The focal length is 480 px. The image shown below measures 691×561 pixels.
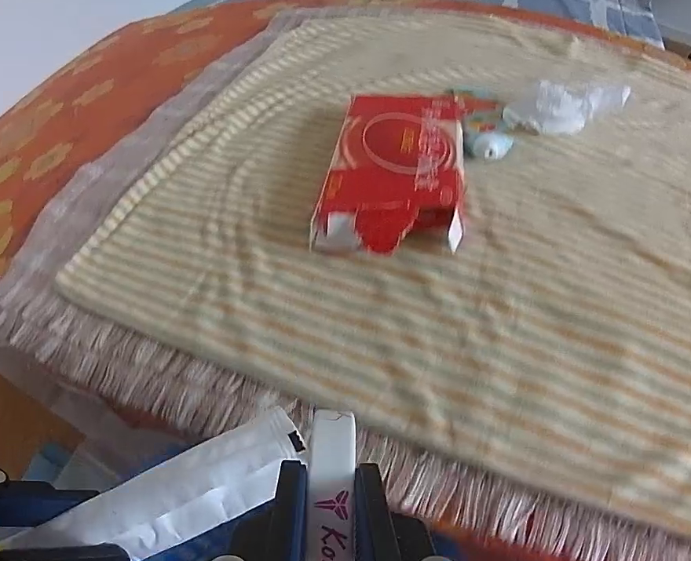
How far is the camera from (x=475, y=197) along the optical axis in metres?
0.282

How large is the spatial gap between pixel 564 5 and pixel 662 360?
691mm

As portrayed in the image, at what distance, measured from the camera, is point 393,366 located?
21.6cm

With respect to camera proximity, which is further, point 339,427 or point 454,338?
point 454,338

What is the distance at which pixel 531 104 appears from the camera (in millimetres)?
296

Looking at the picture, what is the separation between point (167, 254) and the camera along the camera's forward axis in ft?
0.947

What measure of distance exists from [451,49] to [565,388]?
356 mm

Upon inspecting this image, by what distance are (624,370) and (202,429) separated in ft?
0.661

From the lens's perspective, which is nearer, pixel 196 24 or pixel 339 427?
pixel 339 427

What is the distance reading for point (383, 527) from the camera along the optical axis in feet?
0.266

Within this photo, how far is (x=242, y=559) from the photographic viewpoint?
2.88 inches

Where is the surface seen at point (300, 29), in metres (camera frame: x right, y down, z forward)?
(-0.048, -0.292, 0.503)

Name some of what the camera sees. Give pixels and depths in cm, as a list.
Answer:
- striped yellow cloth (514,274): 23.8 cm
- orange bedspread (20,140): 53.4 cm
- fringed rug (475,493): 17.7 cm

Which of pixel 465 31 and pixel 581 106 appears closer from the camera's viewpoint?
pixel 581 106

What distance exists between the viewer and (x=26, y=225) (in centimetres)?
36.8

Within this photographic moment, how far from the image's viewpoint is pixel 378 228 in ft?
0.798

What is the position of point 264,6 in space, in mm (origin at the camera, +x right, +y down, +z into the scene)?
(-122, -447, 683)

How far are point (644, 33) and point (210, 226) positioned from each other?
27.33 inches
